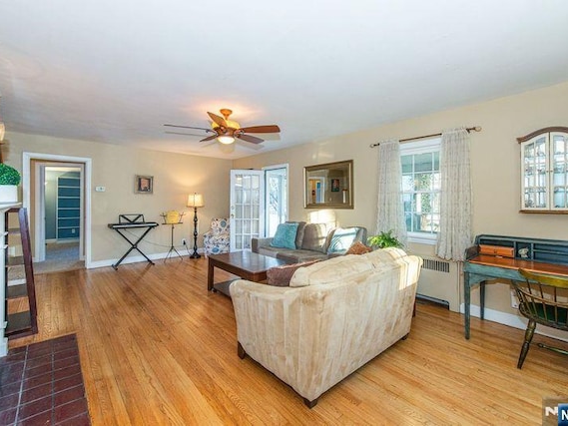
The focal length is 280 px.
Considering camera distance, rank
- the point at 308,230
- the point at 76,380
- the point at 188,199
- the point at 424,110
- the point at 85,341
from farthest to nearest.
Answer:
the point at 188,199
the point at 308,230
the point at 424,110
the point at 85,341
the point at 76,380

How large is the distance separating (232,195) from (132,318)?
3367 millimetres

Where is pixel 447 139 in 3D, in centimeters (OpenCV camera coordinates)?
(197, -89, 332)

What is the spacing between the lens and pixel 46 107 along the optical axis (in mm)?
3346

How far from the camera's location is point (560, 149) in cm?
259

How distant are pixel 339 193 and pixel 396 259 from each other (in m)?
2.44

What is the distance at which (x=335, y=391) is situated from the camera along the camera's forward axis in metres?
1.93

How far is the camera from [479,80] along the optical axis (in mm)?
2540

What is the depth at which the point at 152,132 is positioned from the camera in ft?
14.5

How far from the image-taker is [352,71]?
239cm

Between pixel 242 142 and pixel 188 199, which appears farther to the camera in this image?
pixel 188 199

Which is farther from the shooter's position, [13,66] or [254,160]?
[254,160]

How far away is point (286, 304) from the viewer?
175cm

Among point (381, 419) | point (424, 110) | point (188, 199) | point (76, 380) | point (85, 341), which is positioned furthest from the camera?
point (188, 199)

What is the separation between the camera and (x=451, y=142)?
10.8 ft

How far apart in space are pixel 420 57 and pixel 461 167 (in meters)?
1.59

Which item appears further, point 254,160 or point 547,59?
point 254,160

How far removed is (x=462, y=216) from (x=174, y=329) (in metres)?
3.40

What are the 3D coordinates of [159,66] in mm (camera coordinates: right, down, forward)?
(-1034, -1217, 2317)

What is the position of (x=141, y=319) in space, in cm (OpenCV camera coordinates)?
(-155, 116, 303)

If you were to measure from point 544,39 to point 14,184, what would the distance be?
13.2 feet

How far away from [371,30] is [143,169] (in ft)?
17.5

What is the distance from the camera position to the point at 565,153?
2.57 metres
